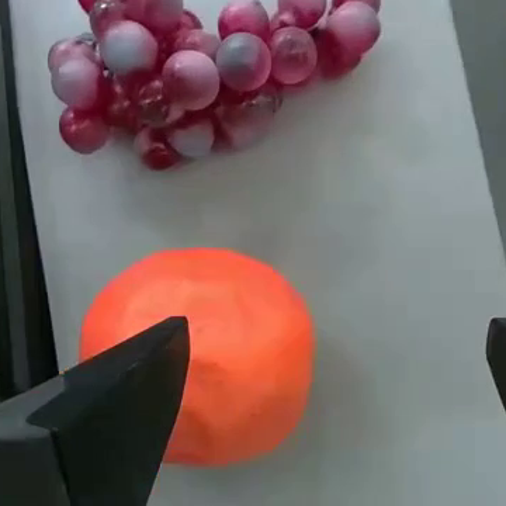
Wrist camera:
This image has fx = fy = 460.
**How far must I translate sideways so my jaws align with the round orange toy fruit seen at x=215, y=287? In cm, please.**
For the round orange toy fruit seen at x=215, y=287: 3.2 cm to the left.

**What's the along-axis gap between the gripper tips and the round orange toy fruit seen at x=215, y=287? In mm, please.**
Something like 13 mm.

